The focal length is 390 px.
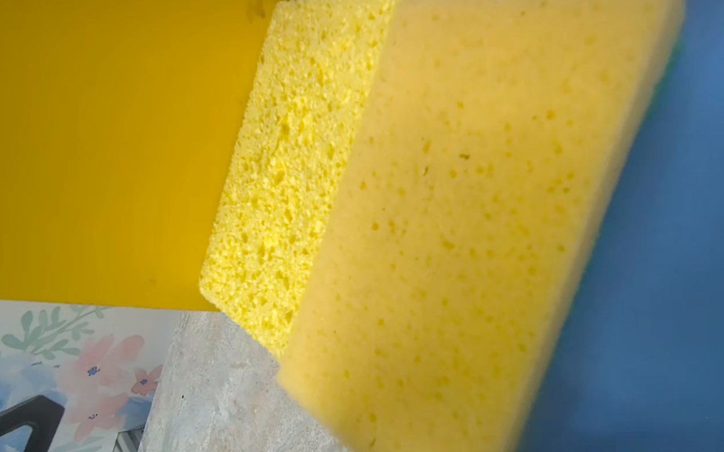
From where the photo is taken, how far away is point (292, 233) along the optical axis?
140 mm

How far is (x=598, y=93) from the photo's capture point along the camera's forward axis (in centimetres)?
7.8

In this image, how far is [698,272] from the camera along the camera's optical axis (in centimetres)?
7.7

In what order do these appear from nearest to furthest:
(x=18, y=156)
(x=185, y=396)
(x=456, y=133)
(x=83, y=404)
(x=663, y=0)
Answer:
(x=663, y=0) → (x=456, y=133) → (x=18, y=156) → (x=185, y=396) → (x=83, y=404)

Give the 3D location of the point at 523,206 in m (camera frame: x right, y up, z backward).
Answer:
(0.035, 0.004, -0.083)

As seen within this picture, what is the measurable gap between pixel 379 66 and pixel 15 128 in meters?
0.111

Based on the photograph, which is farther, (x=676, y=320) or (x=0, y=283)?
(x=0, y=283)

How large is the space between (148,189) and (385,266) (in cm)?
10.4

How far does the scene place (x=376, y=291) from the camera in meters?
0.104

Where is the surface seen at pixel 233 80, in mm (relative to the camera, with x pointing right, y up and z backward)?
(-52, 55, -170)

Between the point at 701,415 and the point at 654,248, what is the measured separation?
3.3 cm

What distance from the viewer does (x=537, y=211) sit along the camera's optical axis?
0.080 m

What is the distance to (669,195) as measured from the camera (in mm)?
83

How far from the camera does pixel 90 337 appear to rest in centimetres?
49.6

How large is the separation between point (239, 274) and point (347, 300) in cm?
6.4

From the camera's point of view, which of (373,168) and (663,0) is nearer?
(663,0)

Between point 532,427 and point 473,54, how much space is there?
0.088 m

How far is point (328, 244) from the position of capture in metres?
0.120

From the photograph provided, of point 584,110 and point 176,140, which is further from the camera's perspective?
point 176,140

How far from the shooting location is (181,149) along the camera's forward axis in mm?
161

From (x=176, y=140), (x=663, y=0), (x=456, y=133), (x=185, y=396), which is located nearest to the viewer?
(x=663, y=0)

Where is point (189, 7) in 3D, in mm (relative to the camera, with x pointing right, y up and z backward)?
(-62, 73, -154)

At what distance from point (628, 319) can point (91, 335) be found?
0.581 meters
